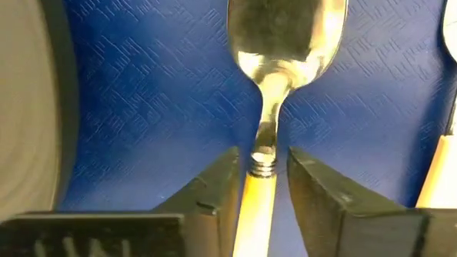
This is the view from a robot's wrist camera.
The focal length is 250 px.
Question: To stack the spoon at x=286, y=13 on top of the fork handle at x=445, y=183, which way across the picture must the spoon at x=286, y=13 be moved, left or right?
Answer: Right.

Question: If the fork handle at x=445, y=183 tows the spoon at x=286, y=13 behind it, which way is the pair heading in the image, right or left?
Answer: Right.

